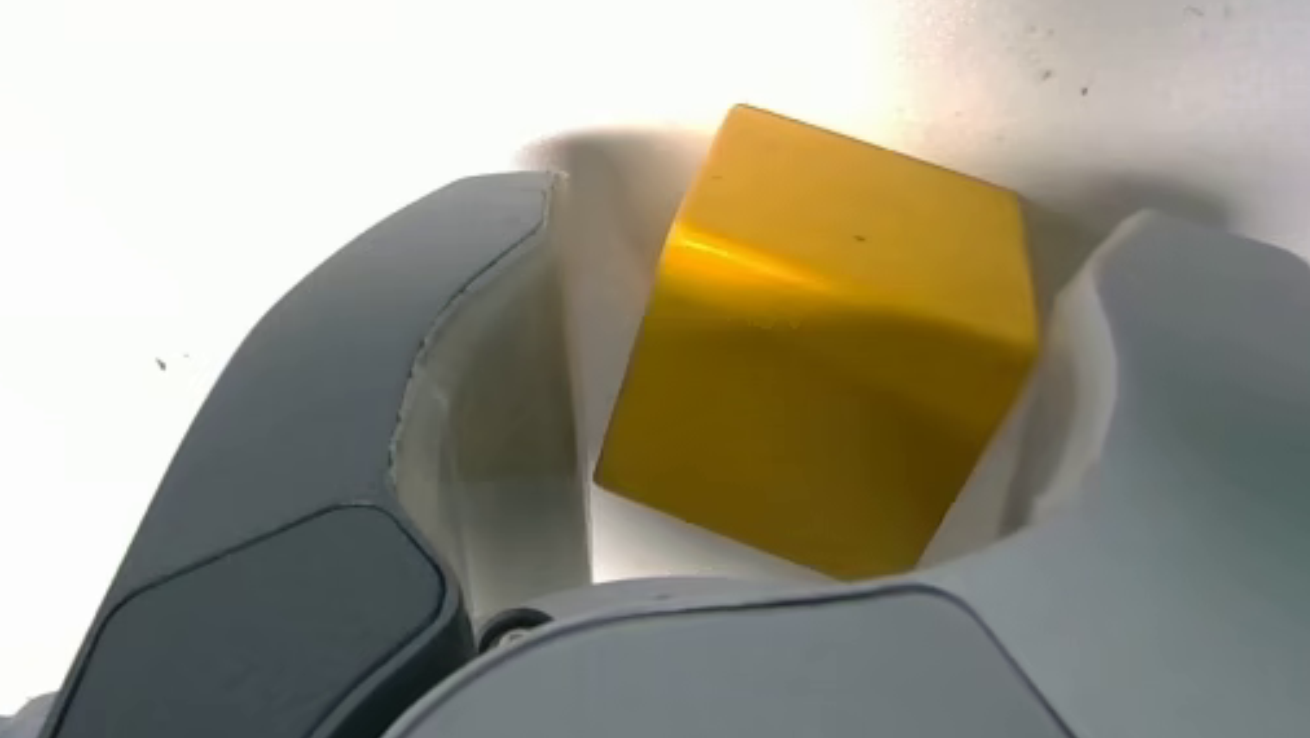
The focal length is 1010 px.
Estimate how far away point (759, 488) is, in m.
0.117
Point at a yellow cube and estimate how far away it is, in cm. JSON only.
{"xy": [834, 340], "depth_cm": 10.7}
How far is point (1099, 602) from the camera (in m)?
0.059
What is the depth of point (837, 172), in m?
0.127
